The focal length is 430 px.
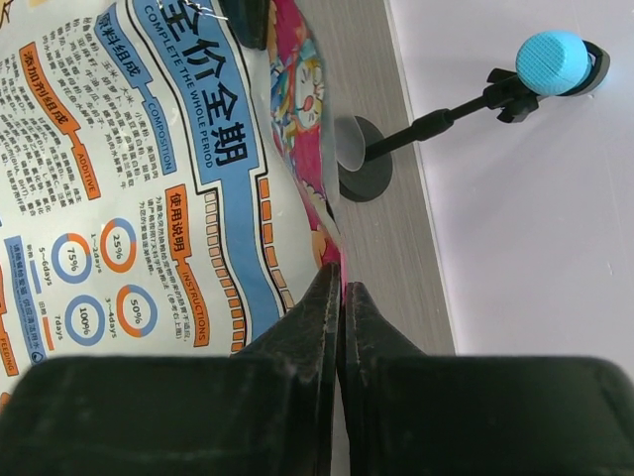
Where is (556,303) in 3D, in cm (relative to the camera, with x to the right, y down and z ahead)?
(30.1, 8.3, 51.3)

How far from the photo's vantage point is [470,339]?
2.019ft

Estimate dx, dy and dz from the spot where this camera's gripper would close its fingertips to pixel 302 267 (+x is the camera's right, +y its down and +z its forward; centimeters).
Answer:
(-1.5, -0.7, 0.9)

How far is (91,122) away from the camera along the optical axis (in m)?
0.191

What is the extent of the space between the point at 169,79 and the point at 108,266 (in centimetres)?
8.7

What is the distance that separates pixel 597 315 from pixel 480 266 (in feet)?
0.523

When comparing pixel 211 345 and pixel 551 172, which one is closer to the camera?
pixel 211 345

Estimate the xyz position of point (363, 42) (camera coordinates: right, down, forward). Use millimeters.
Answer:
(65, -273, 593)

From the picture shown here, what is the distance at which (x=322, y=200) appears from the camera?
0.143 meters

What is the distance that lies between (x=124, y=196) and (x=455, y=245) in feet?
1.692

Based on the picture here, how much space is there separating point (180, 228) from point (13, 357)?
0.409 ft

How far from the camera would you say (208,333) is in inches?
7.04

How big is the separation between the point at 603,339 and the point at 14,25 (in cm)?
58.5

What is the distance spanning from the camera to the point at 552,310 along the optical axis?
51.9cm

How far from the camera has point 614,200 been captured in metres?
0.450

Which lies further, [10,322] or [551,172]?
[551,172]

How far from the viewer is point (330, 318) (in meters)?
0.105

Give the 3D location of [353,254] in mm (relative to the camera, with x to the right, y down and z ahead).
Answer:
(45, 20, 525)

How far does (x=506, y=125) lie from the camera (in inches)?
21.23

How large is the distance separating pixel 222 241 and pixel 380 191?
40.1 centimetres

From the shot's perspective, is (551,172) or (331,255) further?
(551,172)

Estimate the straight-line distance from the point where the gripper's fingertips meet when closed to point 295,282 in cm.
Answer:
2.0

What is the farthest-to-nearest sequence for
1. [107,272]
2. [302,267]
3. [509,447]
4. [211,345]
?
1. [107,272]
2. [211,345]
3. [302,267]
4. [509,447]

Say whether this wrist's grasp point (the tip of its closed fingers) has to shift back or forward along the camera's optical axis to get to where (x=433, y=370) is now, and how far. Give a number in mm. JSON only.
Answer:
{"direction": "back", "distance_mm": 115}

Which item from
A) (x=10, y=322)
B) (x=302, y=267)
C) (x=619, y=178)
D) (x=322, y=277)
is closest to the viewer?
(x=322, y=277)

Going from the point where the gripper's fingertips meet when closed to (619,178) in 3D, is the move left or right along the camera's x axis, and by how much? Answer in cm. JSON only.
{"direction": "right", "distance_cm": 32.5}

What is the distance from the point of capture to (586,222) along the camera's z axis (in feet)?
1.561
